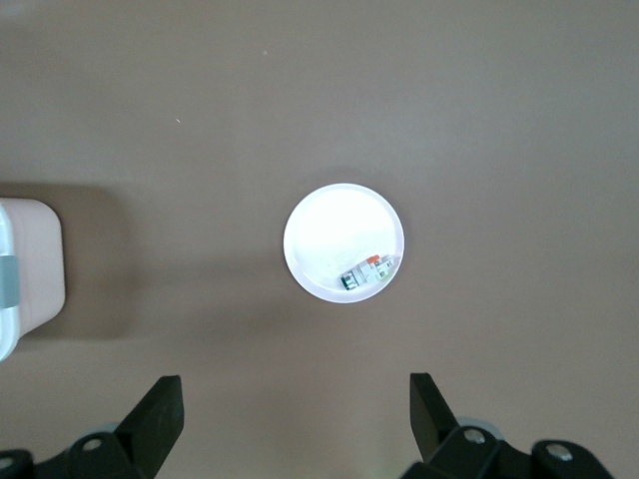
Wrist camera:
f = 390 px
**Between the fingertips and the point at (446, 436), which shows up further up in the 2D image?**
the fingertips

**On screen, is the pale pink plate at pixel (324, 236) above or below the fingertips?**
above

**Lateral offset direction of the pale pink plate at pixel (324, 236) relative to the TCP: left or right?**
right

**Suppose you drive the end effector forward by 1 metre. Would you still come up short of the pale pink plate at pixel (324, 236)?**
no

